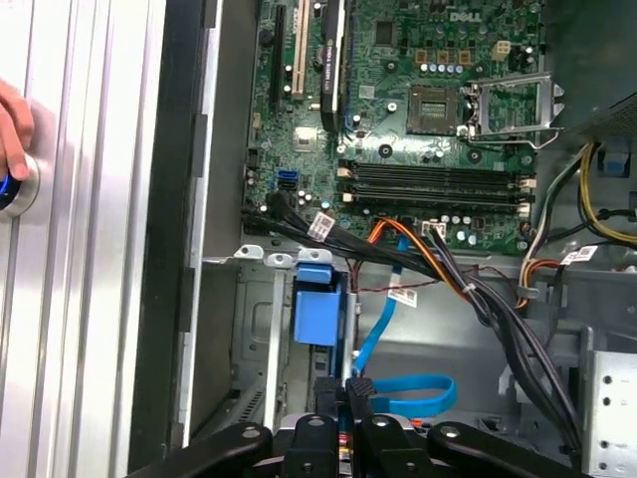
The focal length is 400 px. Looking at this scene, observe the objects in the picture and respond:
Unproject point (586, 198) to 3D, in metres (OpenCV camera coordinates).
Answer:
(0.207, -0.034, 0.299)

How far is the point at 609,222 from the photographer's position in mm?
332

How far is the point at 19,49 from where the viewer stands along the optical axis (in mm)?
391

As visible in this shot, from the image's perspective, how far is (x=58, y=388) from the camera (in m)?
0.37

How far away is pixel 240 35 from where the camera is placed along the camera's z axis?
296 millimetres

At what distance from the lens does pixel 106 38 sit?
15.14 inches

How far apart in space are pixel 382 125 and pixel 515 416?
275mm

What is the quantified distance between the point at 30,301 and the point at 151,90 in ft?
0.77

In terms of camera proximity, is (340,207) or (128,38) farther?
(128,38)

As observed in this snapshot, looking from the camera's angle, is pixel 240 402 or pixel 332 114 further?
pixel 240 402

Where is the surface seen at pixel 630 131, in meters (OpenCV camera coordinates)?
(0.231, -0.082, 0.287)

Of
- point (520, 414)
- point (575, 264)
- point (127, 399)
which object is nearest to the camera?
point (575, 264)

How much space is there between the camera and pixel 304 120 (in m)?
0.35

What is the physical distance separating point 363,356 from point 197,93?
0.20 meters

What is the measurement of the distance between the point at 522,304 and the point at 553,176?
119mm

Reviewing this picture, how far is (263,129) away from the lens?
34.8cm

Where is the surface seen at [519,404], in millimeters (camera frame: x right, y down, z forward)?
(176, 140, 339)

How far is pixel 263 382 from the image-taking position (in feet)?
1.16

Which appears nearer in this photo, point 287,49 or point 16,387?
point 287,49

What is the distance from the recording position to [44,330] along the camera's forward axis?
37.6 centimetres

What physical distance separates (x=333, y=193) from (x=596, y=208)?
22.5 centimetres

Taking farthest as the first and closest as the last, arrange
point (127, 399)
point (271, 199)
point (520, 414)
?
point (127, 399)
point (520, 414)
point (271, 199)

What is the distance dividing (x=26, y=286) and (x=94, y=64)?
227 mm
